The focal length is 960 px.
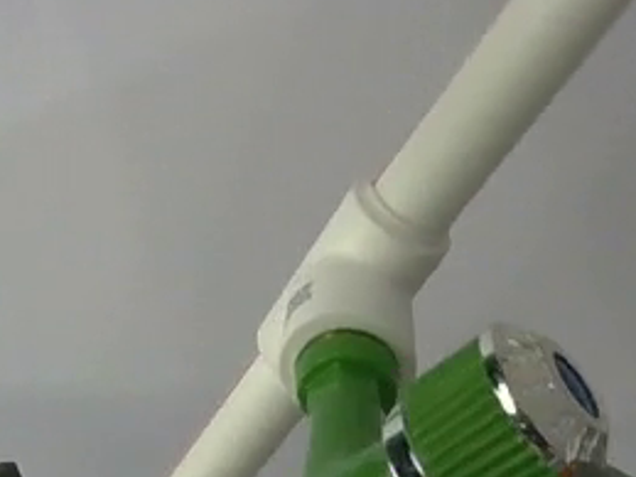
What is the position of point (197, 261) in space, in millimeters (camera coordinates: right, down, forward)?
(-82, 17, 661)

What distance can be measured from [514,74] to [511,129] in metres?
0.014

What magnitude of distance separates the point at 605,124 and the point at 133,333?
36.9 cm

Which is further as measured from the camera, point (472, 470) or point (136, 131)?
point (136, 131)

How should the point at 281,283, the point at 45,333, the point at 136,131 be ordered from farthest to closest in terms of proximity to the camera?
1. the point at 45,333
2. the point at 281,283
3. the point at 136,131

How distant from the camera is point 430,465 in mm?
180

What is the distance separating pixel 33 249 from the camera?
2.252ft

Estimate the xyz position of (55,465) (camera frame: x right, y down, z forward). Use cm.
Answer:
(-23.4, 20.2, 83.3)

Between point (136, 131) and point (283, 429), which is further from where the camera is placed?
point (136, 131)

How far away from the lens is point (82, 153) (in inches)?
24.70

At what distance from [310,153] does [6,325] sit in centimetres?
30.3

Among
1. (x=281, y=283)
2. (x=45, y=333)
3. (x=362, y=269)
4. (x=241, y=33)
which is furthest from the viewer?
(x=45, y=333)

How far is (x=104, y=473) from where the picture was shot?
82.4cm

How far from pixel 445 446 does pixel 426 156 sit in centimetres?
10.0

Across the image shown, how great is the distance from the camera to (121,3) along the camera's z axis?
0.559 metres

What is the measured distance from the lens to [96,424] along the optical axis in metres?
0.786

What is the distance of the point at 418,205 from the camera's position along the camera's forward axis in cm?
26.0

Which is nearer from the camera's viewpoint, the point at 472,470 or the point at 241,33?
the point at 472,470

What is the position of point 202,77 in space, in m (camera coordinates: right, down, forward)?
(-0.068, -0.093, 0.576)

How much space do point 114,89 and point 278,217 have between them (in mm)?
128

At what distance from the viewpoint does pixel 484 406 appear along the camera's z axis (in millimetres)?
176

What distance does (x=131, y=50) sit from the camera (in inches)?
22.67

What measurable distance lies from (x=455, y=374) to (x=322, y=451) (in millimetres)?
49
